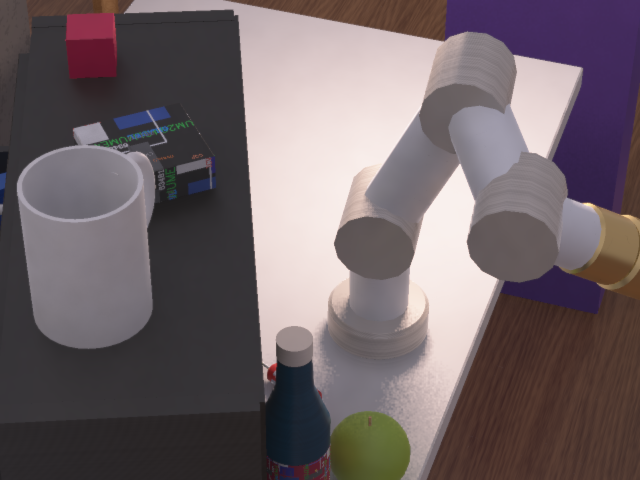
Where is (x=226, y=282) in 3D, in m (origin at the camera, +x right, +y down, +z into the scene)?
(-0.063, 0.028, 1.172)

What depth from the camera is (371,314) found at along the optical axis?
1.705 metres

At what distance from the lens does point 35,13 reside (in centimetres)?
345.3

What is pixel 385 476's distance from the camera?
154.6 centimetres

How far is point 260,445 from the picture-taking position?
3.605 feet

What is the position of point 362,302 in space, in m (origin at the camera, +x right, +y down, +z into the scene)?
(0.041, 0.061, 1.701)

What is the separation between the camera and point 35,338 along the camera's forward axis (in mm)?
1129

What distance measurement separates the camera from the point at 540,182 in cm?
146.3

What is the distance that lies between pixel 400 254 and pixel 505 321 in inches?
45.71

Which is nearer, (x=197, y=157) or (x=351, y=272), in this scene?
(x=197, y=157)

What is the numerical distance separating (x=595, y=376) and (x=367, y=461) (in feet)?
3.922

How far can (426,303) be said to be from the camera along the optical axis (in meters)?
1.732

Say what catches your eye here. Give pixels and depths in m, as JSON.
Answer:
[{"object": "bottle", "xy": [296, 413], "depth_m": 1.429}]

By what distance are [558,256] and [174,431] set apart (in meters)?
0.509

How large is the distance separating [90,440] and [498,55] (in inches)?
24.40

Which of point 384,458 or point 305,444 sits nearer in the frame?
point 305,444

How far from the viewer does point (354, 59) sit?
2.123m
